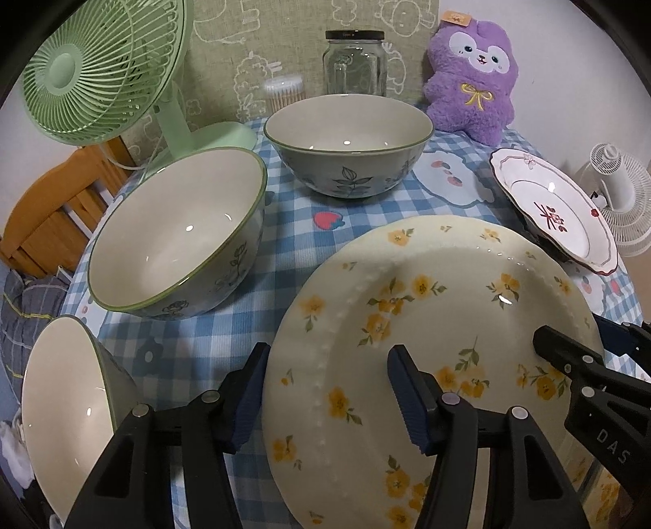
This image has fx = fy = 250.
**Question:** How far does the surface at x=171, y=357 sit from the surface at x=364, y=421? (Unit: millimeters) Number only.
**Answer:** 128

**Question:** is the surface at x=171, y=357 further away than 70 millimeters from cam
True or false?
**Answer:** True.

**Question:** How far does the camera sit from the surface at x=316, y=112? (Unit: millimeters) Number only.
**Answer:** 184

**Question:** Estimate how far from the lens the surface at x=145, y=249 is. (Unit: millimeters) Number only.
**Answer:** 142

